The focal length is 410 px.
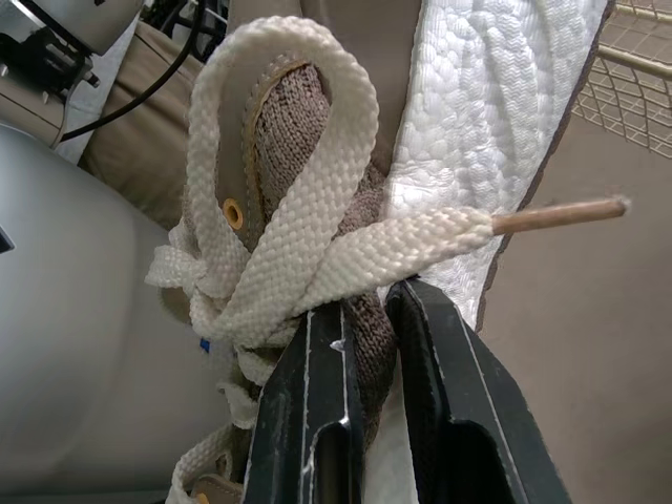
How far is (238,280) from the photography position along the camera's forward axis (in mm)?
88

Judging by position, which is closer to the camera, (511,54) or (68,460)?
(511,54)

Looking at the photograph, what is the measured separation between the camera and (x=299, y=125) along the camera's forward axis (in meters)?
0.081

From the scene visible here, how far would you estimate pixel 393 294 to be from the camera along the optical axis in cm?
8.5

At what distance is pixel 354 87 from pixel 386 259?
31 mm

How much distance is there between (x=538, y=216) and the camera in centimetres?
7.9

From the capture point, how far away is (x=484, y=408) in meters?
0.061

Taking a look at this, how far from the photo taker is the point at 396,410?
0.087m

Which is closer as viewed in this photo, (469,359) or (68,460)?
(469,359)

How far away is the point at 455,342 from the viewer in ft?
0.227

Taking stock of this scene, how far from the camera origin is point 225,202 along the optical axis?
89 mm

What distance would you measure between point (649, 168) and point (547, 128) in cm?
17.4

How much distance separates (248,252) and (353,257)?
2.6 centimetres

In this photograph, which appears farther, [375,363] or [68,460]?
[68,460]

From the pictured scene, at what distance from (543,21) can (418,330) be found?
78 mm

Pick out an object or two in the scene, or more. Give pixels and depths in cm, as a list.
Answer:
- brown shoe (302, 125): 8.1 cm

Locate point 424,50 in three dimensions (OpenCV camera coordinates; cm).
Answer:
(1.9, -4.5, 9.0)

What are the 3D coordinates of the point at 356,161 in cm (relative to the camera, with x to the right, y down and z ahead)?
(0.3, -1.7, 7.5)
